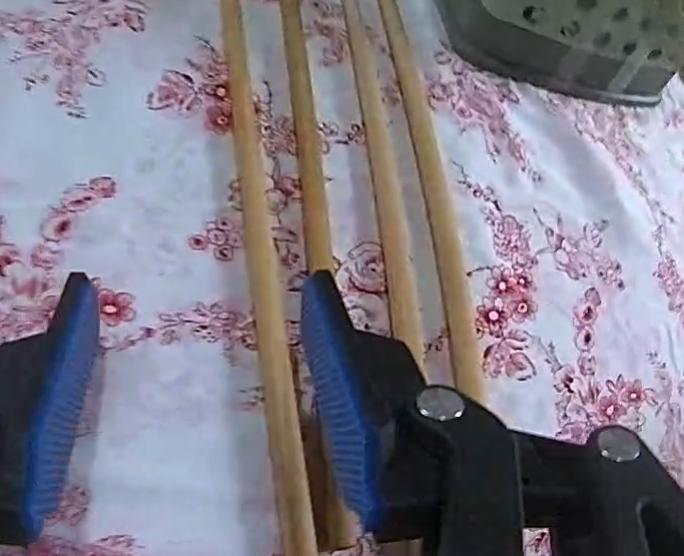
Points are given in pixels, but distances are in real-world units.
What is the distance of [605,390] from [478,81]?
12.8cm

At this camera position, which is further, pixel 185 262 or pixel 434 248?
pixel 434 248

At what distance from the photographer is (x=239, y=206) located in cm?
17.0

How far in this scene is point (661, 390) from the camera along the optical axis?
0.190 metres

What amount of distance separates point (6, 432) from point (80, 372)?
0.030m

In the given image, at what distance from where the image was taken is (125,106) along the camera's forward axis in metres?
0.173

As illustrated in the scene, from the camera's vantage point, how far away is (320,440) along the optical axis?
0.483 feet

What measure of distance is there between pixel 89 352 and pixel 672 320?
197 mm

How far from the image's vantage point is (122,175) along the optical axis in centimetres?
16.2

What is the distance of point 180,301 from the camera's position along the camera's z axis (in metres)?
0.151

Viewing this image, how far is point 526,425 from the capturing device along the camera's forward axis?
0.168 meters

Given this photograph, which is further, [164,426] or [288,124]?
[288,124]

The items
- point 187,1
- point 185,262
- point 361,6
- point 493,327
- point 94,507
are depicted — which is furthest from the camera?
point 361,6

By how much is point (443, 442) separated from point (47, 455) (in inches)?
2.19

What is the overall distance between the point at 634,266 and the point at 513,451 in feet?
0.516

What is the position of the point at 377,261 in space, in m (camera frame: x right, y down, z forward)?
(0.010, -0.004, 0.177)

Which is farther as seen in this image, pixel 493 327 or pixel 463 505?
pixel 493 327

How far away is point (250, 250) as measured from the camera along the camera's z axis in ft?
0.537

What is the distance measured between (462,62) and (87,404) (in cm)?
19.0

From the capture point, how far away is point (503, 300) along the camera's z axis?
0.185 m

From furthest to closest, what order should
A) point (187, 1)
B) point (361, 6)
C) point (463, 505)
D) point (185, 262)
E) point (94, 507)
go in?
1. point (361, 6)
2. point (187, 1)
3. point (185, 262)
4. point (94, 507)
5. point (463, 505)

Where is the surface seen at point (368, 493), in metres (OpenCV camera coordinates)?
(0.005, 0.030, 0.081)

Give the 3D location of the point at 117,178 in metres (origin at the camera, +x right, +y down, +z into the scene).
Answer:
(-0.062, -0.027, 0.161)
